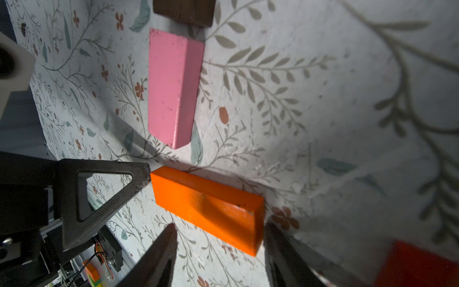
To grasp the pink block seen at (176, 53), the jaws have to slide left.
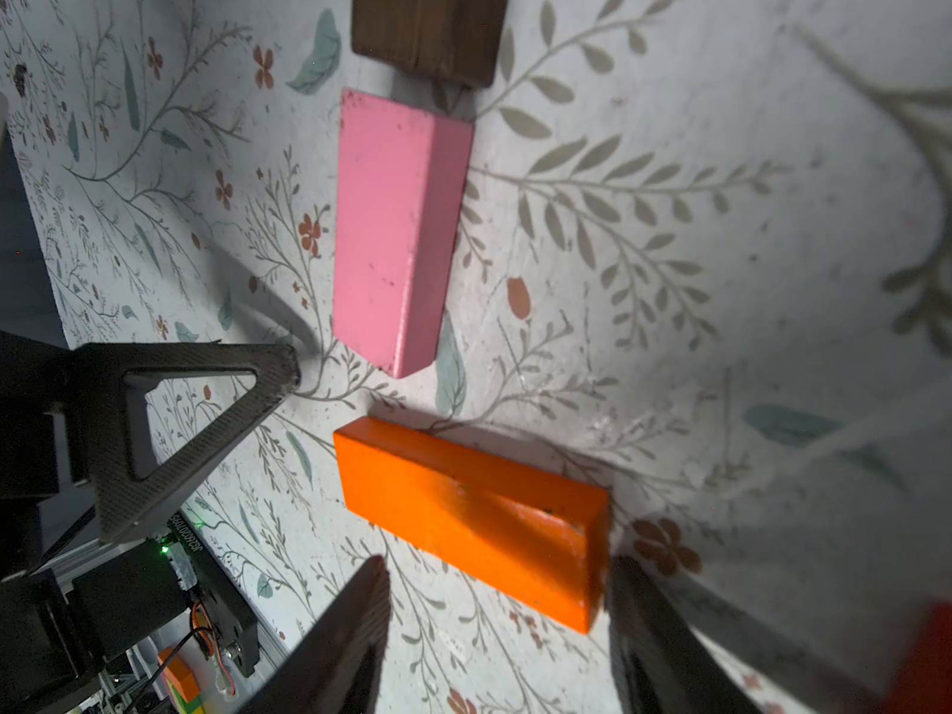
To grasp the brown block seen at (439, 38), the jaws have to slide left.
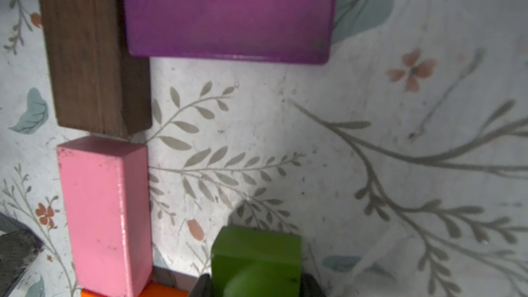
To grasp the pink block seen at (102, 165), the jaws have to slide left.
